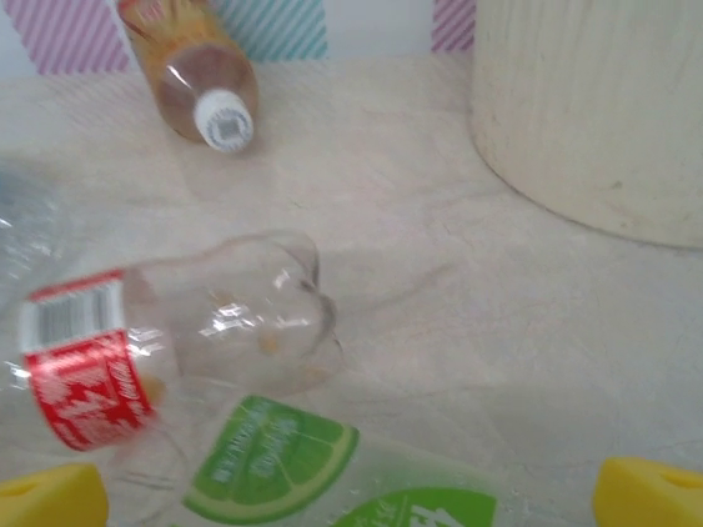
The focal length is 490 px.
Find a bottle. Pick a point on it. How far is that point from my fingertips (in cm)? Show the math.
Where the fingertips would meet: pixel (347, 486), depth ≈ 9.3 cm
Bottle: pixel (200, 75), depth ≈ 29.1 cm
Forward = object depth − fingertip depth = 29.1 − 9.3 = 19.8 cm
Right of the fingertips ≈ -8.5 cm
Down from the fingertips ≈ -17.0 cm
Straight-line distance = √(forward² + right² + down²) = √(19.8² + (-8.5)² + (-17.0)²) = 27.4 cm
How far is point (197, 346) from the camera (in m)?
0.168
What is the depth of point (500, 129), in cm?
26.5
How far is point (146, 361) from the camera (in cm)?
15.8
